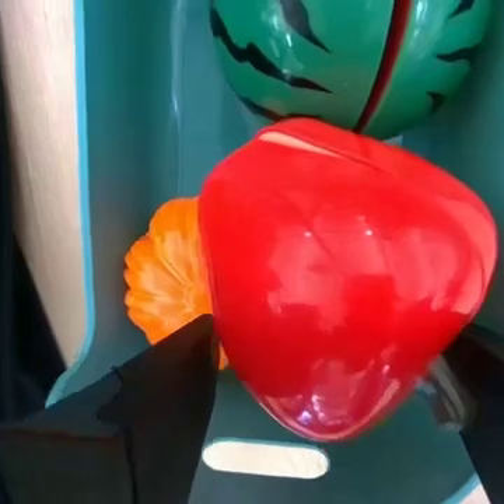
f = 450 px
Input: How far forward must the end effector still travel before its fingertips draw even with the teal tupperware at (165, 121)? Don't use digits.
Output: Five centimetres
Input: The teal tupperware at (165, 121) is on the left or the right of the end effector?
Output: Left
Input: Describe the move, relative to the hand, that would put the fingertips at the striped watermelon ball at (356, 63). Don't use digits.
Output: Zero centimetres right, six centimetres up, zero centimetres forward
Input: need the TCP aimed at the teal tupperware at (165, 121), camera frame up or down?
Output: Up
